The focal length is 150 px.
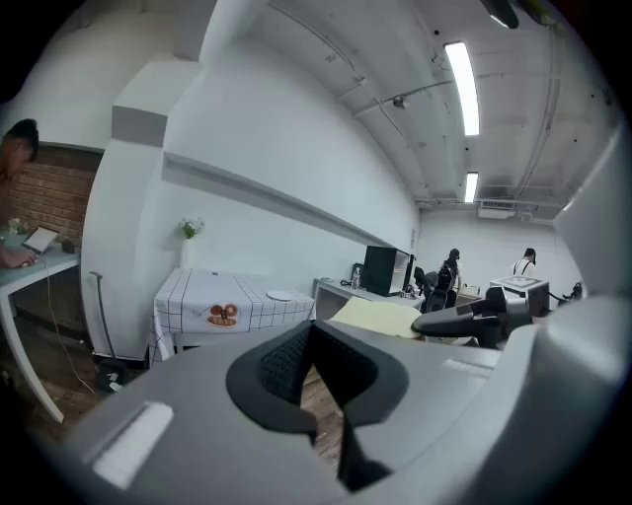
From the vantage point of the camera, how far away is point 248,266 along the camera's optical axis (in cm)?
115.8

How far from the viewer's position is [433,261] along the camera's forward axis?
3889 millimetres

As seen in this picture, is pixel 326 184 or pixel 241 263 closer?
pixel 241 263

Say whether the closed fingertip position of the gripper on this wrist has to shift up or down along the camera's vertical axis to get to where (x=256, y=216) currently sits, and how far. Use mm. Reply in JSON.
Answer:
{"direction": "up", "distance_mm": 335}

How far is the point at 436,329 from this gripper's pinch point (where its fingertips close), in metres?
0.135

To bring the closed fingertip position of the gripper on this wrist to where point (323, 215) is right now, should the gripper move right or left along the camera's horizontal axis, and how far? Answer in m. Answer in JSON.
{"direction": "right", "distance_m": 0.082}

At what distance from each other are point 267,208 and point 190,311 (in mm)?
963

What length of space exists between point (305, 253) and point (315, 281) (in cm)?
36.6

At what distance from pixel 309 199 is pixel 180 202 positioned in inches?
40.12

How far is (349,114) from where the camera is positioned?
1.560m

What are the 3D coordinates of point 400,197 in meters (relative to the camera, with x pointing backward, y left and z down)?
(-2.855, -1.831, -1.148)

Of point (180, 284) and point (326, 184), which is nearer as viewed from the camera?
point (180, 284)

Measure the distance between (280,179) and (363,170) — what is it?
1.318 metres

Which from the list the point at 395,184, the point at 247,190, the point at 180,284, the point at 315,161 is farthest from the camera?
the point at 395,184

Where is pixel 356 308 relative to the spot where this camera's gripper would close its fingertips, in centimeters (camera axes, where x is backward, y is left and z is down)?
(-12.0, -6.0, 4.1)

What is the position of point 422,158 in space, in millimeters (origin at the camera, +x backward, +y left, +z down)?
(-2343, -2159, -1879)

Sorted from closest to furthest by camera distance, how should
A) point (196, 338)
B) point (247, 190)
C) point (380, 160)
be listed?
point (196, 338) → point (247, 190) → point (380, 160)

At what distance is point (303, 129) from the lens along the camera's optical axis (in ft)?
3.835

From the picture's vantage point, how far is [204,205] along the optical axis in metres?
0.888

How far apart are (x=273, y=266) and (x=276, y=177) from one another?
76.2 cm

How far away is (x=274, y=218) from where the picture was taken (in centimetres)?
125.8

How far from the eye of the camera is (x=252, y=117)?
2.812 ft

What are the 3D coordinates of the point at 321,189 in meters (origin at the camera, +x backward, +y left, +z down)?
(-1.393, -0.060, -0.599)

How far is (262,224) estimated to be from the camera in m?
1.194

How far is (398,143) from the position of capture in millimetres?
1979

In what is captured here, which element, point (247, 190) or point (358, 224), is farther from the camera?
point (358, 224)

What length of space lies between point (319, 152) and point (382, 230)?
163.0 centimetres
